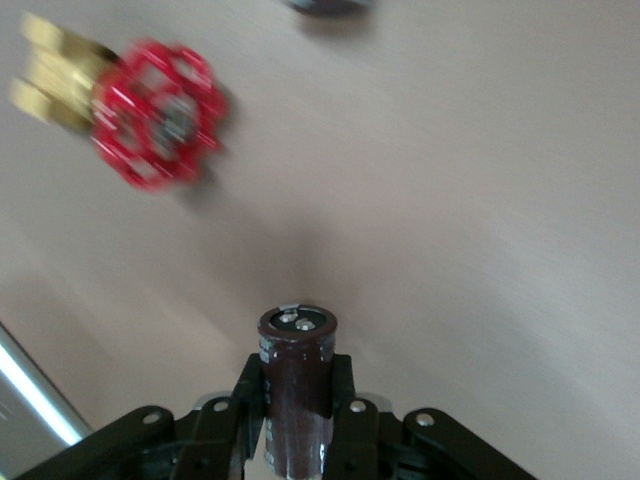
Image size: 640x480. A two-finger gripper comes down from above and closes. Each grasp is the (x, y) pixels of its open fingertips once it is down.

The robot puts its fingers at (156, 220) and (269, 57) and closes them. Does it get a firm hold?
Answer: No

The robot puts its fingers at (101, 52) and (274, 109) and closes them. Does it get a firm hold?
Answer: Yes

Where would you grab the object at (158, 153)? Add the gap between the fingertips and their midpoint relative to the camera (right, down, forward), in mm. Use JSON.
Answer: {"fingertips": [[132, 203], [235, 31]], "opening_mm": 77, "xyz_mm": [-54, -46, 146]}

